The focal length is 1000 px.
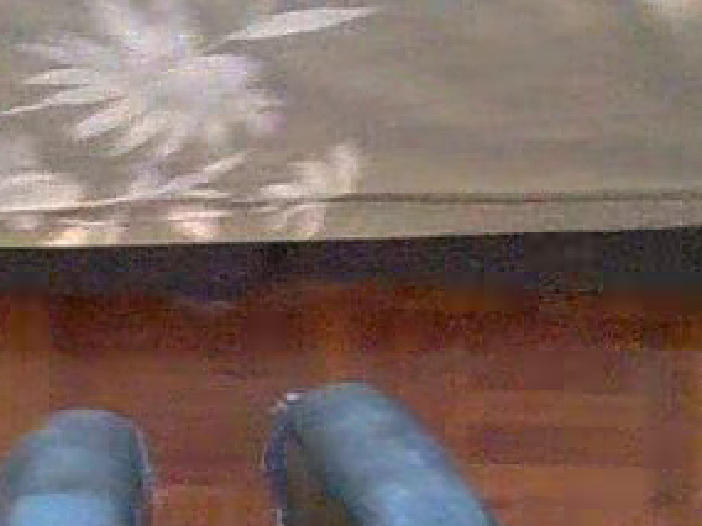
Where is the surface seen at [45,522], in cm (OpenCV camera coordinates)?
(-2.2, 1.8, 6.7)

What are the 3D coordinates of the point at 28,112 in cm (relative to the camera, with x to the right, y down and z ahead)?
(-13.0, -6.1, 39.5)

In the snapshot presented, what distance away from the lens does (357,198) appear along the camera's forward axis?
46.8cm

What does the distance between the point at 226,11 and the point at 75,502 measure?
306 millimetres

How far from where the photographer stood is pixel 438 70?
0.390 m

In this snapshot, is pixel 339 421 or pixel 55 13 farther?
pixel 55 13

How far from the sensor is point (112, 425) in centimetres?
8.6

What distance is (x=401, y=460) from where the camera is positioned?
0.079 metres

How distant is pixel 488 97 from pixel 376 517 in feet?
1.130

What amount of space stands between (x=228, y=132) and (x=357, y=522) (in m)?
0.355

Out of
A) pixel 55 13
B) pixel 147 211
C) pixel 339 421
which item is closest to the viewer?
pixel 339 421

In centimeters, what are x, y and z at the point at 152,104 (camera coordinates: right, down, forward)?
(-8.0, -6.2, 39.7)

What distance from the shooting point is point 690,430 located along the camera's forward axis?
75.1 cm

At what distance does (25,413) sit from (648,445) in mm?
449

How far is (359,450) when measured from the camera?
0.269 feet

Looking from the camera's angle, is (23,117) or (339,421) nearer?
(339,421)

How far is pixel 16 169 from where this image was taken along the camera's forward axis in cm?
42.8

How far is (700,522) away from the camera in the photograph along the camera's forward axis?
0.740 metres

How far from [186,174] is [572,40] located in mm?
168

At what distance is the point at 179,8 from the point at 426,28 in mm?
88

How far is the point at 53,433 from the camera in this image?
8.2 centimetres

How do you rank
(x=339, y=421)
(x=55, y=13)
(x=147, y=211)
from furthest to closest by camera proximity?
1. (x=147, y=211)
2. (x=55, y=13)
3. (x=339, y=421)
